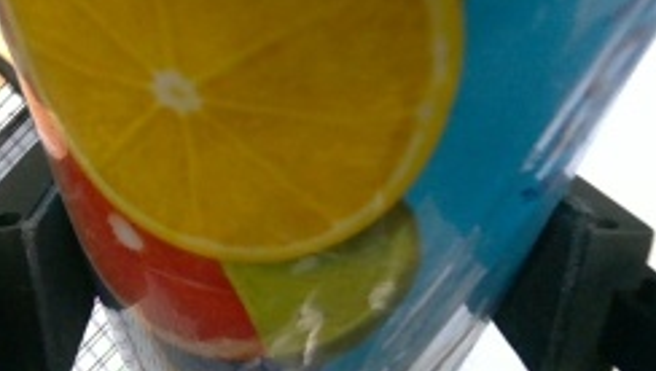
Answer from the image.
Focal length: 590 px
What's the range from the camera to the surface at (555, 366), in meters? 0.089 m
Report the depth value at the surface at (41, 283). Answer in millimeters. 73 mm
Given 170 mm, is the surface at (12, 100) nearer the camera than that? no
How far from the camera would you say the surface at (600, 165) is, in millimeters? 355 mm
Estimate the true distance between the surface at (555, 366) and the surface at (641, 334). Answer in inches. 0.5 in
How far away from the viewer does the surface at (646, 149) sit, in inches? 14.1 in
